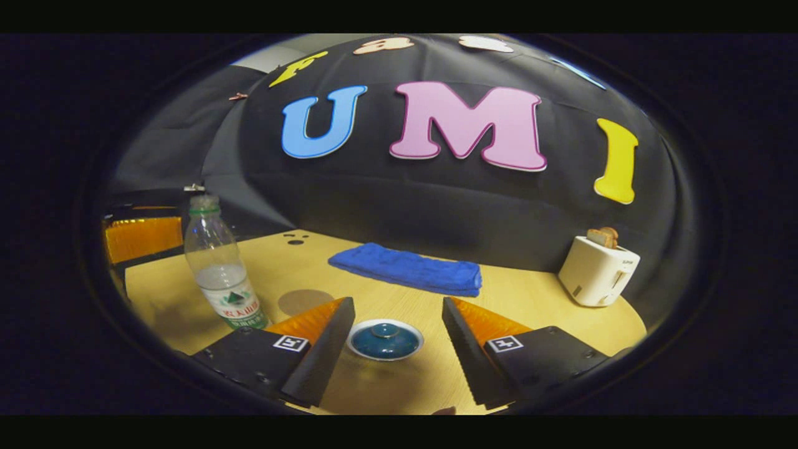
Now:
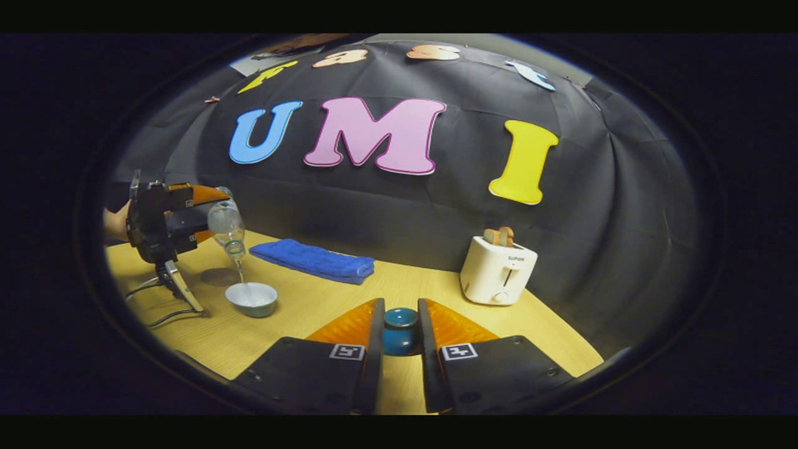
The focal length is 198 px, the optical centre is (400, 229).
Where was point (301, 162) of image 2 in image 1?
[385, 154]
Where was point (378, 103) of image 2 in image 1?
[465, 89]
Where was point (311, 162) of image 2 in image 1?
[400, 154]
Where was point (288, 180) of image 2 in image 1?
[371, 176]
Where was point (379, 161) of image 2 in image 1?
[486, 154]
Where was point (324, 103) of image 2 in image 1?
[398, 87]
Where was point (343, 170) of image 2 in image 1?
[442, 164]
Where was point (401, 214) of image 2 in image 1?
[510, 214]
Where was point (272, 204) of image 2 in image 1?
[348, 203]
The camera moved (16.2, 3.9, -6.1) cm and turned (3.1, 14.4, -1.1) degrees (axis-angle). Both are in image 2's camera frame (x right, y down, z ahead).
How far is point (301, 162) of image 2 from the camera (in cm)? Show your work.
In image 1: (385, 154)
Lens distortion: too large to triangulate
Estimated depth ≈ 57.0 cm
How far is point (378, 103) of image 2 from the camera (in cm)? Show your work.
In image 1: (465, 89)
Lens distortion: too large to triangulate
Estimated depth ≈ 53.8 cm
